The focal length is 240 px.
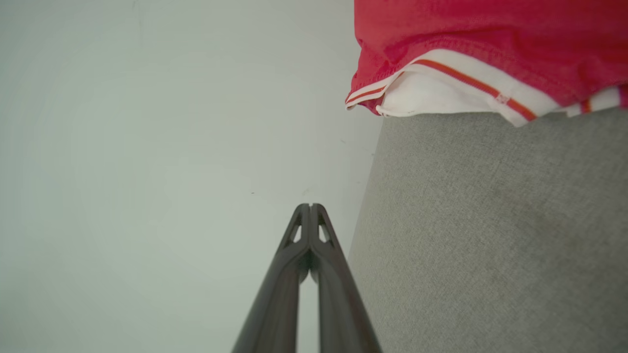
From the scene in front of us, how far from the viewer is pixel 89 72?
37.9 centimetres

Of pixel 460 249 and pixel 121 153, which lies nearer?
pixel 460 249

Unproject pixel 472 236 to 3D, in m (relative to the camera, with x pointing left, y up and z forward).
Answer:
(-0.118, -0.044, 0.176)

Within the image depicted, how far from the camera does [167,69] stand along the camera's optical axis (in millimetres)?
373

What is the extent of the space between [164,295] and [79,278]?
0.629ft

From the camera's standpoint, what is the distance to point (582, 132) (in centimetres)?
10.9

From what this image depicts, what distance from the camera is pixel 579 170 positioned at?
10.9cm

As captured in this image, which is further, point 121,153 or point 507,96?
point 121,153

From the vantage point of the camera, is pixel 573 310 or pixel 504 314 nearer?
pixel 573 310

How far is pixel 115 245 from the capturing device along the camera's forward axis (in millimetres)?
454

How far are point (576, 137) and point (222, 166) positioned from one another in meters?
0.42

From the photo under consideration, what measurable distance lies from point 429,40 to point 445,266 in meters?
0.17

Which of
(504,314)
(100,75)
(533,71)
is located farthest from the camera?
(100,75)

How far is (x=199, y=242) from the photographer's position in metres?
0.45

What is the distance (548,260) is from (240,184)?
0.40m

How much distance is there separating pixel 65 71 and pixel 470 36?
56.8 cm

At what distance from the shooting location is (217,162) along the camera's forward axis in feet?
1.35

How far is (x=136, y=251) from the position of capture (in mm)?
457

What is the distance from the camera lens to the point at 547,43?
8.9 cm

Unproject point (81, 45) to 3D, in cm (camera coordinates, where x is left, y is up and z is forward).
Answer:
(37.7, 21.4, 37.2)

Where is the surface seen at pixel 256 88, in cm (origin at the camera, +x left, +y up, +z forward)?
(9.3, 14.6, 39.4)

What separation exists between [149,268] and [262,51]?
1.509 ft

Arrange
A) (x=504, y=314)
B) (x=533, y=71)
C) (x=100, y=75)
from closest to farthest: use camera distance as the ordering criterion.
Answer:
(x=533, y=71) < (x=504, y=314) < (x=100, y=75)
